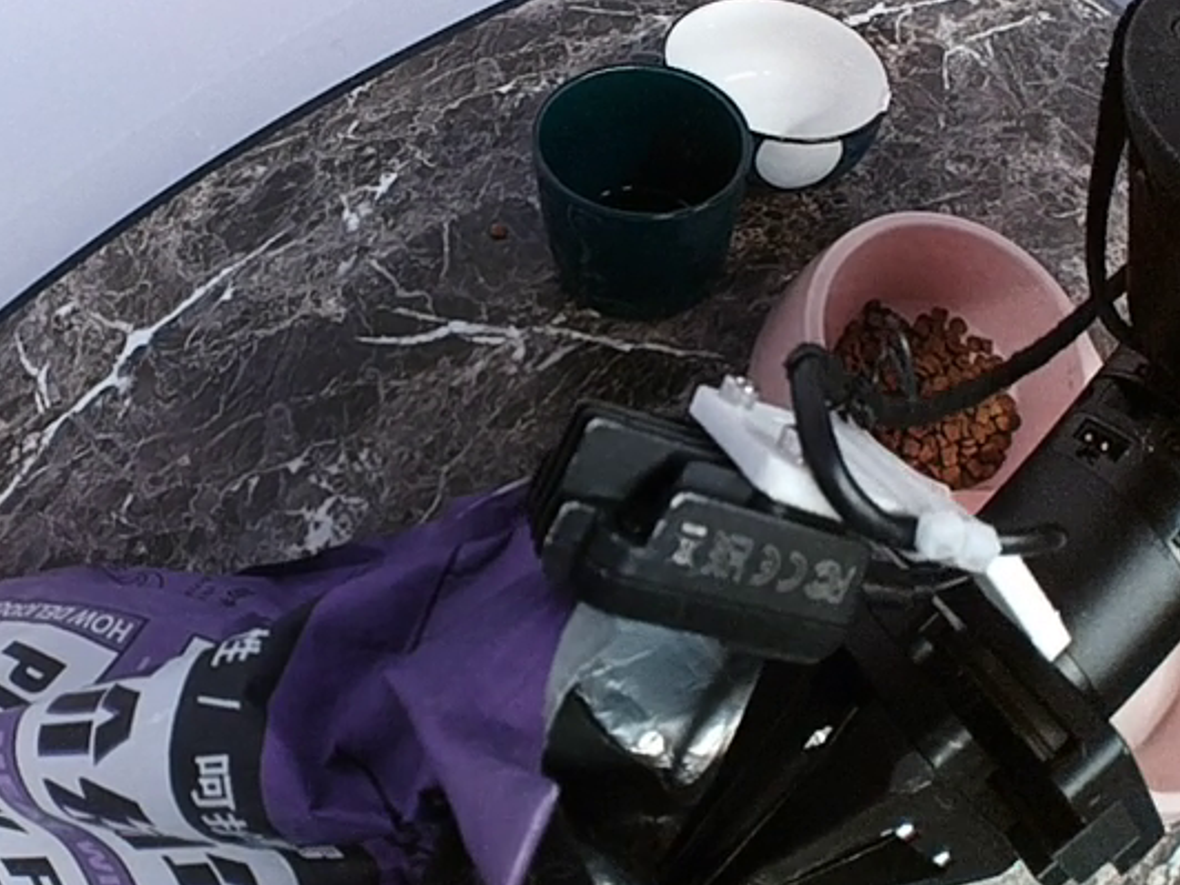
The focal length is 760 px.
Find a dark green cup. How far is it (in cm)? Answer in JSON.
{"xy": [642, 143], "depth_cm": 33.2}
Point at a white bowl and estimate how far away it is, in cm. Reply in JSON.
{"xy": [808, 85], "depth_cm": 35.5}
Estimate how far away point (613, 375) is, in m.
0.337
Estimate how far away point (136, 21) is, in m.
0.354
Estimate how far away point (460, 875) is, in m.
0.069
